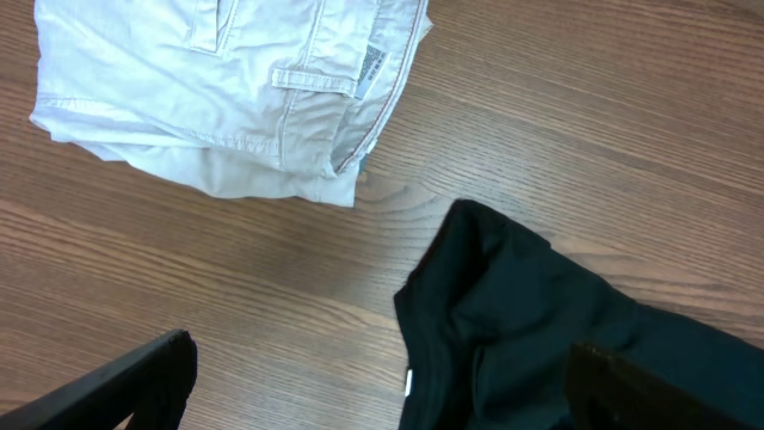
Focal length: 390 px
Is the dark garment at (499, 302) to your left, gripper-wise? (yes/no)
No
How far ahead of the fingertips, along the gripper's axis, is the dark garment at (499, 302)? Report lengths in inches.
8.6 inches
